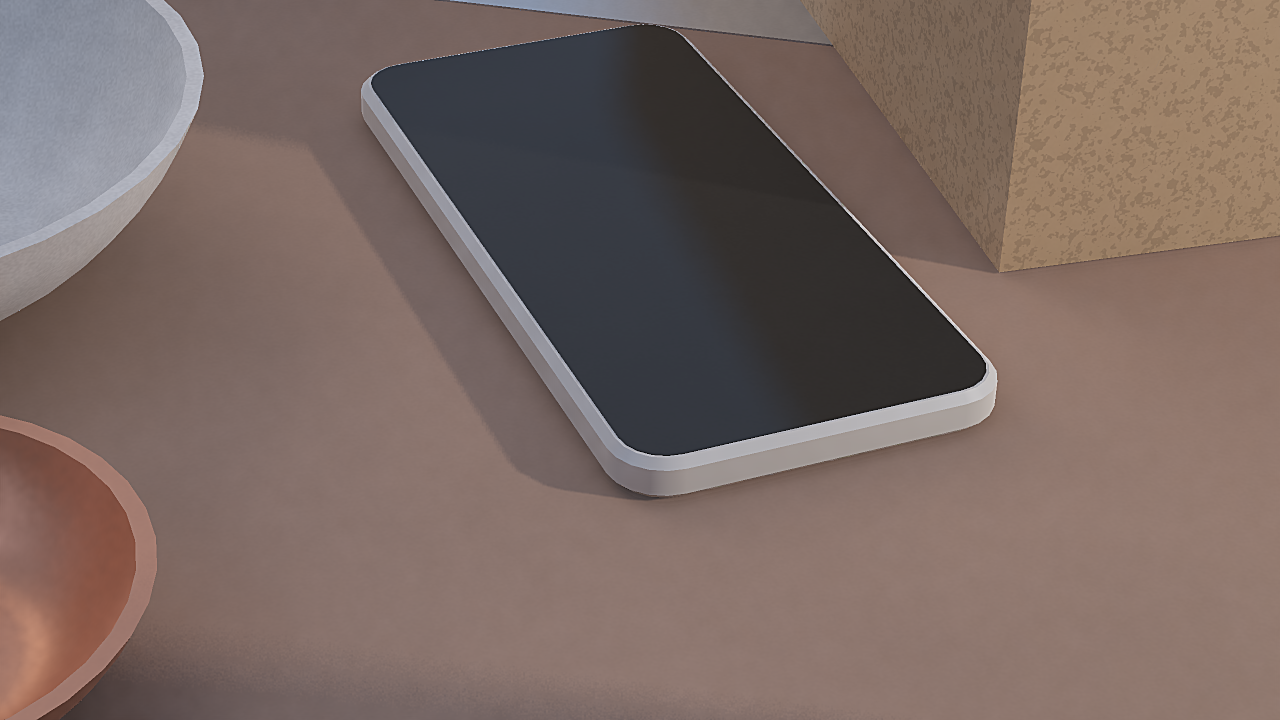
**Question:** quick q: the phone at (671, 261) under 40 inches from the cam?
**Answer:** Yes

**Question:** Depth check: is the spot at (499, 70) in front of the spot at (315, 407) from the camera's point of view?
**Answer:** No

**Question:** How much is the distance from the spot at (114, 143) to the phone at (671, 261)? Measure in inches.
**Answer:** A string stretched from the spot at (114, 143) to the phone at (671, 261) would measure 4.2 inches.

